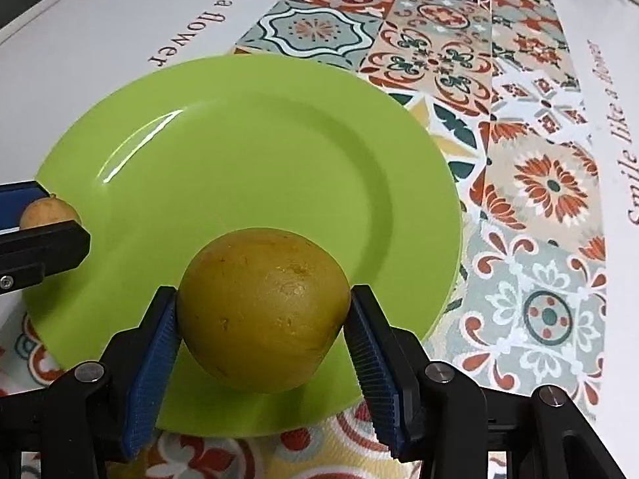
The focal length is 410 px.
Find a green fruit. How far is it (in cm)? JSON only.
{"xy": [263, 301], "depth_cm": 8.9}
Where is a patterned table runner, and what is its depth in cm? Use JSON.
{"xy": [448, 20], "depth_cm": 32.5}
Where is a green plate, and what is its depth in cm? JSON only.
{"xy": [208, 147], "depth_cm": 22.3}
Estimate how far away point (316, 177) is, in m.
0.207
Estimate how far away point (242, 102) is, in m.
0.239
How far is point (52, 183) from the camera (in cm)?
19.6
